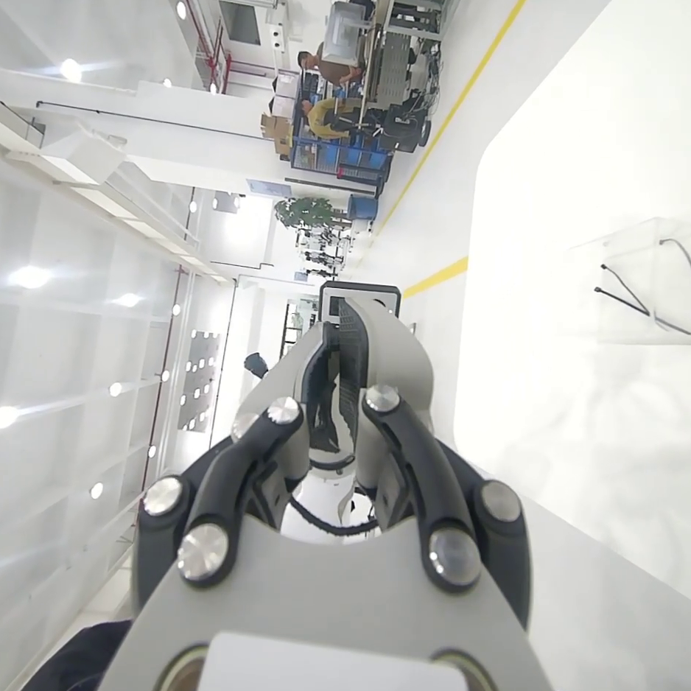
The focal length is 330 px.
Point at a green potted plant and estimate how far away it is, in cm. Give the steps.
Pixel: (298, 211)
Endpoints: (275, 213), (334, 210)
Apparent size = sqrt((334 - 275)^2 + (213 - 210)^2) = 59 px
Real size: about 112.3 cm
Distance from the camera = focal length * real size / apparent size = 330 * 112.3 / 59 = 628.1 cm
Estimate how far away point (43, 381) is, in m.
4.572
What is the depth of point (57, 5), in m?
4.247
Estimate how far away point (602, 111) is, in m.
0.366
